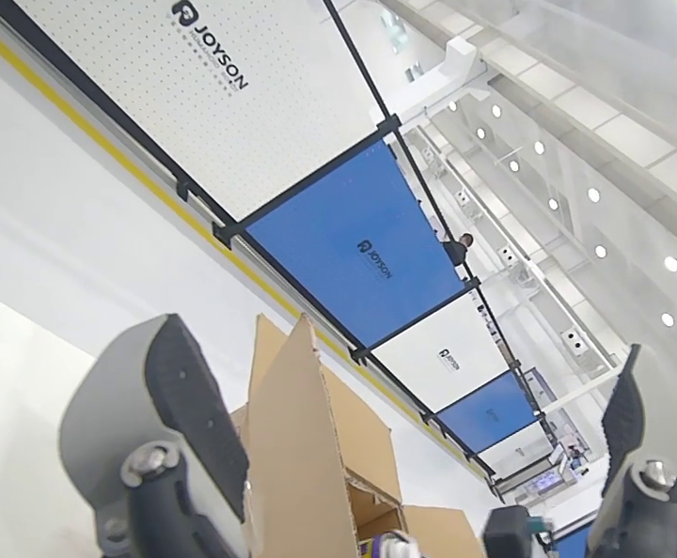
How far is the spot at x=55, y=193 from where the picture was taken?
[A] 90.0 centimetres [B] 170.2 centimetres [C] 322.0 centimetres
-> B
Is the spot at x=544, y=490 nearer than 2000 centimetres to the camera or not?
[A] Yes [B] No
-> A
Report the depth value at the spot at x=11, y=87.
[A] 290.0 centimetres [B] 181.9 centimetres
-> B
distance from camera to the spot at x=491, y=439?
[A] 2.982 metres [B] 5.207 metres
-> B
